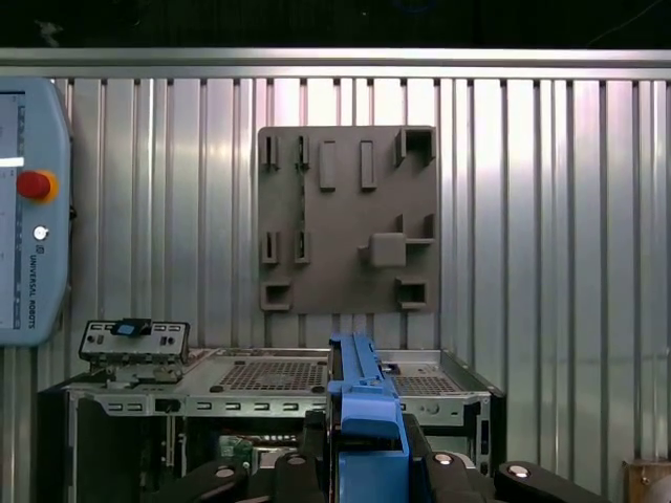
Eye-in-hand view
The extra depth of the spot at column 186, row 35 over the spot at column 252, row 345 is 82.4 centimetres.
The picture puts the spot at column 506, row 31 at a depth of 130.8 centimetres.
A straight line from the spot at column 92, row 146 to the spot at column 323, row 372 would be 38.0 centimetres long.
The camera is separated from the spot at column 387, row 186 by 47.8 centimetres.
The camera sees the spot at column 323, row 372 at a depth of 38.1 centimetres.
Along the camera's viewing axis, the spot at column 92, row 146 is 48.8 centimetres out.
